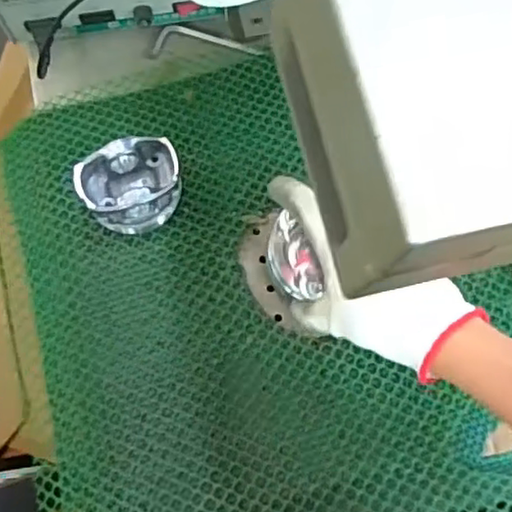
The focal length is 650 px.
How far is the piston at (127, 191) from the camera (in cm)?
54.6
